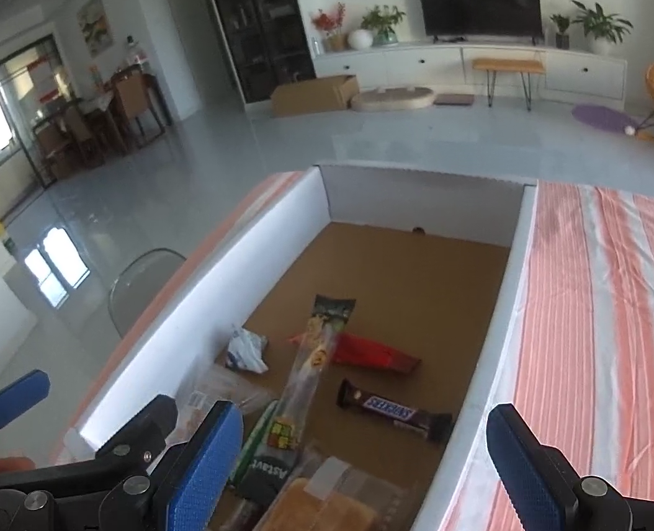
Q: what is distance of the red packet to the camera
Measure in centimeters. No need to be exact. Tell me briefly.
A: Estimated at 36 cm.
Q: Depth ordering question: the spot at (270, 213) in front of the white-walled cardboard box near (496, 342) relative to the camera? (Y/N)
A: N
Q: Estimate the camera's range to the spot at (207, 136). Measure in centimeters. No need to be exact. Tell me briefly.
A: 322 cm, roughly.
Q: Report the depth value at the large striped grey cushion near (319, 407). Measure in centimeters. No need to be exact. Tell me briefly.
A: I don't see a large striped grey cushion.
